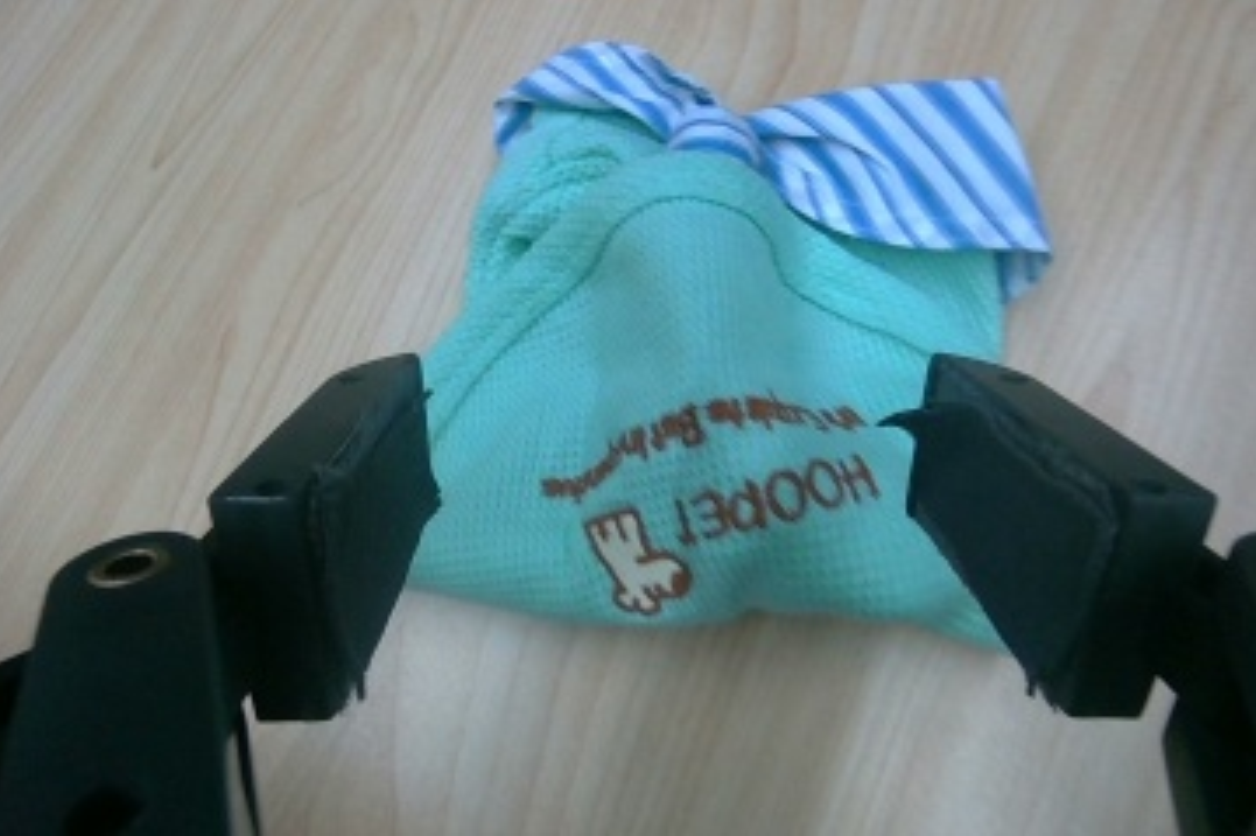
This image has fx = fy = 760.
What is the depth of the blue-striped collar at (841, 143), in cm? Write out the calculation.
Physical size ≈ 12.7 cm
Endpoints: (553, 58), (1036, 201)
Apparent size = √((1036 - 553)² + (201 - 58)²) = 504 px
Depth = focal length · physical size / apparent size = 760 · 12.7 / 504 = 19.2 cm
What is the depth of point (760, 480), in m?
0.139
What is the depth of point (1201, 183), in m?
0.189
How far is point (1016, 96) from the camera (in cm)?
20.5
